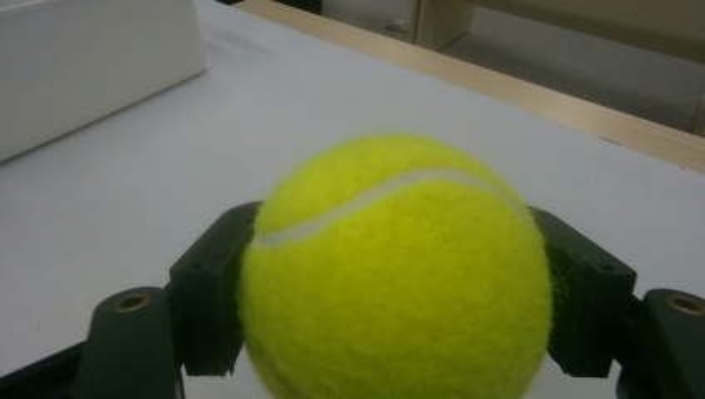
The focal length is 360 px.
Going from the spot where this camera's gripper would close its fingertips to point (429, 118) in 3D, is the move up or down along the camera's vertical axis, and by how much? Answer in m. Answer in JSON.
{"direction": "up", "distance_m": 0.080}

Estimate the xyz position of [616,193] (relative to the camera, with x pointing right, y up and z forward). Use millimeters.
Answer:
(192, 5, 260)

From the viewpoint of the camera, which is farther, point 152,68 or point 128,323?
point 152,68

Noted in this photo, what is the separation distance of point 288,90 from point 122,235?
0.194 meters

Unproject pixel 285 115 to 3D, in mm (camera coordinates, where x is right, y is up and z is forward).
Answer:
(-58, 74, 316)

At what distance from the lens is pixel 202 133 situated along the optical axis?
0.975 feet

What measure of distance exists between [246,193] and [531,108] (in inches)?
11.66

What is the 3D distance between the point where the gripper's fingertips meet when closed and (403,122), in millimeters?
218

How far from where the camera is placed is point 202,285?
0.220 feet

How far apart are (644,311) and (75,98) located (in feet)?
1.182

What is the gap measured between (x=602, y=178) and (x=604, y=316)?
9.77 inches

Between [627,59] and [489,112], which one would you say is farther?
[627,59]

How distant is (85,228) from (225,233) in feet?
0.674

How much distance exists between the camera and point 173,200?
0.810 feet

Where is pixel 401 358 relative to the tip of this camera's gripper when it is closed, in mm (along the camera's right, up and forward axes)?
(-2, -15, -59)

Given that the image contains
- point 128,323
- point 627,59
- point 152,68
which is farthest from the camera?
point 627,59

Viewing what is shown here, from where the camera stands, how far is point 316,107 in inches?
12.86

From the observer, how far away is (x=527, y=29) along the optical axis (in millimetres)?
2163

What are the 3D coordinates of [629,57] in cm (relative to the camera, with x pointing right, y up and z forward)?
(152.4, 78.4, 196.1)

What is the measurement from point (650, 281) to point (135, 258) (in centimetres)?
30.6

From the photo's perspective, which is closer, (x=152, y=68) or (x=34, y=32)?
(x=34, y=32)

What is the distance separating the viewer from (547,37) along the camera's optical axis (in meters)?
2.091

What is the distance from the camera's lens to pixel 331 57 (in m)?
0.395

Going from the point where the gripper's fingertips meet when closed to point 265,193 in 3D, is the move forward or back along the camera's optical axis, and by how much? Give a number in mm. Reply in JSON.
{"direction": "forward", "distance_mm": 140}

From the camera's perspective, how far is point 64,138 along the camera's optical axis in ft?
0.951

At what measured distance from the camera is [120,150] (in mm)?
281

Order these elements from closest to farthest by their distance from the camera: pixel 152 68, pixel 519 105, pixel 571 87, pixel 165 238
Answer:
pixel 165 238
pixel 152 68
pixel 519 105
pixel 571 87
